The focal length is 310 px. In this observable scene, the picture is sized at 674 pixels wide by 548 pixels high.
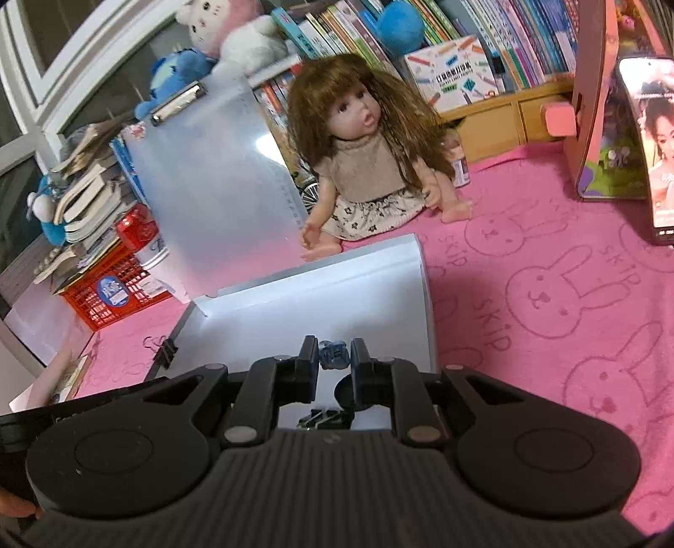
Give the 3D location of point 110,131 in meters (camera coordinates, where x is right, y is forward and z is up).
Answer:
(-0.383, 0.403, 0.235)

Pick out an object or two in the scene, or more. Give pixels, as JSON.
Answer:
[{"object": "phone", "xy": [649, 143]}]

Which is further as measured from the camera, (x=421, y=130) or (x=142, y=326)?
(x=142, y=326)

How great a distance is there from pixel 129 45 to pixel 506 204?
2.636 ft

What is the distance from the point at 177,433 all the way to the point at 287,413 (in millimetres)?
196

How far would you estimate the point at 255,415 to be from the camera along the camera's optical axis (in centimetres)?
6.3

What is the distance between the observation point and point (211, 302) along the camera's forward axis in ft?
1.28

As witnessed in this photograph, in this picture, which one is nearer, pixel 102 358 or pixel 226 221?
pixel 226 221

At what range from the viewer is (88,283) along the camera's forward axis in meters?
0.55

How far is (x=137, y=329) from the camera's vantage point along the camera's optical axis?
1.646 feet

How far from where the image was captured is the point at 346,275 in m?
0.33

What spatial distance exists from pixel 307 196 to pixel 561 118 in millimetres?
341

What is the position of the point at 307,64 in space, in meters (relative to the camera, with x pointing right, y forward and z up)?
(-0.029, 0.307, 0.235)

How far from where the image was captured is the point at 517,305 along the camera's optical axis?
21.6 cm

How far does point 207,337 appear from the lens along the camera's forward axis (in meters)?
0.36

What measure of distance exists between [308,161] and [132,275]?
1.382 ft

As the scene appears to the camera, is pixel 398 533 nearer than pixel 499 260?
Yes

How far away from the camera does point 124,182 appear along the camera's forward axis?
0.44m
